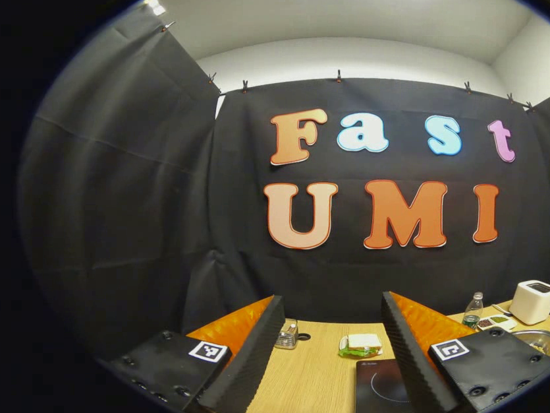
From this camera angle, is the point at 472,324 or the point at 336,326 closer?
the point at 472,324

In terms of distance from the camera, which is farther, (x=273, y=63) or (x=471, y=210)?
(x=273, y=63)

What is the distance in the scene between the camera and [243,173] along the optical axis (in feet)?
3.300

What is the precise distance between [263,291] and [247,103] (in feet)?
3.659

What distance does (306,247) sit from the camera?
84.6 cm

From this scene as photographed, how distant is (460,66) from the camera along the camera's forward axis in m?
0.755

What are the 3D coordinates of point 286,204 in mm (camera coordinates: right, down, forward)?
(47, -11, 900)

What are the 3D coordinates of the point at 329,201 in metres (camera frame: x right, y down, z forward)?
(0.222, -0.023, 0.837)

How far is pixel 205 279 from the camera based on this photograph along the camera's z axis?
2.709 feet

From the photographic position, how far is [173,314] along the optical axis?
0.628m

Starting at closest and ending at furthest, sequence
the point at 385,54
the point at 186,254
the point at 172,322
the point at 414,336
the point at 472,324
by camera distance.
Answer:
the point at 414,336
the point at 472,324
the point at 172,322
the point at 186,254
the point at 385,54

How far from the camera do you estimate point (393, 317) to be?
0.308ft

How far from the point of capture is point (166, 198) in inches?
28.13

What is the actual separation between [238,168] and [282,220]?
14.47 inches

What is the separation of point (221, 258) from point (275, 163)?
0.551m

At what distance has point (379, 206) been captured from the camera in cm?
76.2

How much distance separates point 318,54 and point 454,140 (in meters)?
1.143
